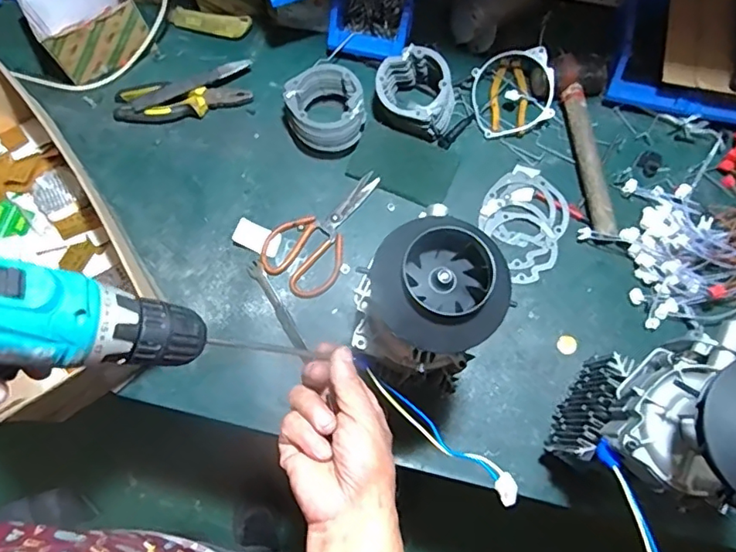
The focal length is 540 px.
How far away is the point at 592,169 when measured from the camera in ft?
2.459

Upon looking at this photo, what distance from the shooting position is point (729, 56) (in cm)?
73.4

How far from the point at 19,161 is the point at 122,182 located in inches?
5.31

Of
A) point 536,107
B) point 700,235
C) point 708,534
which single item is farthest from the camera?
point 536,107

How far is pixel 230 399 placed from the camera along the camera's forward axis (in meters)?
0.704

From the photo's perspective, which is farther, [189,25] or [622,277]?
[189,25]

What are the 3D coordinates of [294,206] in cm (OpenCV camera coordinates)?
(-10.3, -9.8, 77.1)

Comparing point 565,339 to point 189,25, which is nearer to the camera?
point 565,339

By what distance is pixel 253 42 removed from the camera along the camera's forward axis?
0.855 m

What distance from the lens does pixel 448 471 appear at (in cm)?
66.8

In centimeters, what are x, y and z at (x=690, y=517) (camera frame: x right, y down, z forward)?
(40.2, 30.1, 67.8)

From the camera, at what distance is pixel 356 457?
0.401 m

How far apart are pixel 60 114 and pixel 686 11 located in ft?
3.001

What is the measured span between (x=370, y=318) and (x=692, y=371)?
284 millimetres

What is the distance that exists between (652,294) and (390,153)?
0.404m

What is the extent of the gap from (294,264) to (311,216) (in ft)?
0.237

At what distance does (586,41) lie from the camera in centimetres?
89.9

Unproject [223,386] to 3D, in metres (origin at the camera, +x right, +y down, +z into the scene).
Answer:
(-0.187, 0.144, 0.707)

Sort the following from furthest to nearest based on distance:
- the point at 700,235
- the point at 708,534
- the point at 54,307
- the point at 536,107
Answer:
the point at 536,107
the point at 700,235
the point at 708,534
the point at 54,307

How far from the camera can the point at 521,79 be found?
0.811 meters

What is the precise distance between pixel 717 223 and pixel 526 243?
0.828 feet

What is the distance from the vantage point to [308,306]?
0.733 metres

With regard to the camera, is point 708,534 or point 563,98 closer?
point 708,534
